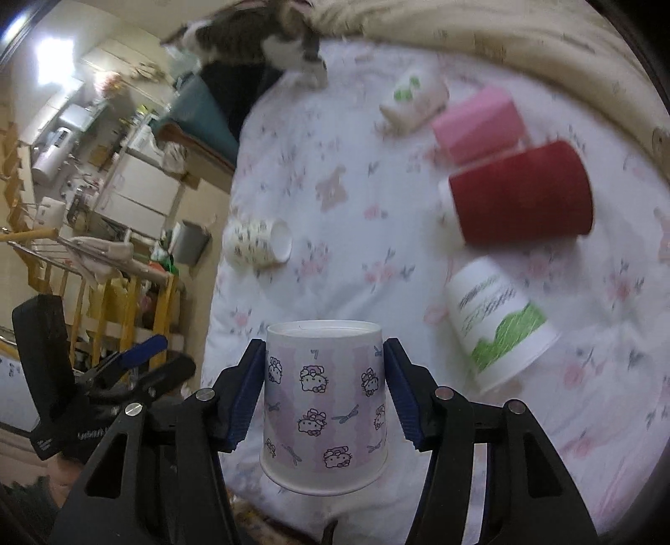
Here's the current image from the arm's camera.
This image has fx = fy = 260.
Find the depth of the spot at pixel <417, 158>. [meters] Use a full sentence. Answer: The camera is separated from the spot at pixel <417, 158> by 0.266m.
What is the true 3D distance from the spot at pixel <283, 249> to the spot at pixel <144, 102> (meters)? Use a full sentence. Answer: The 3D distance between the spot at pixel <283, 249> and the spot at pixel <144, 102> comes to 3.151m.
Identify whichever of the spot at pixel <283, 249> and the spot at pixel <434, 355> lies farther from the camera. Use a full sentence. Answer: Of the spot at pixel <283, 249> and the spot at pixel <434, 355>, the camera is farther from the spot at pixel <283, 249>.
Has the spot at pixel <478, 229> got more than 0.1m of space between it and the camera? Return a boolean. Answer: true
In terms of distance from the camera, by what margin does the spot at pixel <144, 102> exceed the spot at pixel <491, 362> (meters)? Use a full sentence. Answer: Relative to the camera, the spot at pixel <144, 102> is deeper than the spot at pixel <491, 362> by 1.708m.
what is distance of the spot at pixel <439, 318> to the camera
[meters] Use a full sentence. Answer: The camera sees the spot at pixel <439, 318> at a depth of 0.206m.
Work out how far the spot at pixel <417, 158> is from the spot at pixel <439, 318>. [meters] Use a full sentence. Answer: The actual distance between the spot at pixel <417, 158> and the spot at pixel <439, 318> is close to 0.187m.
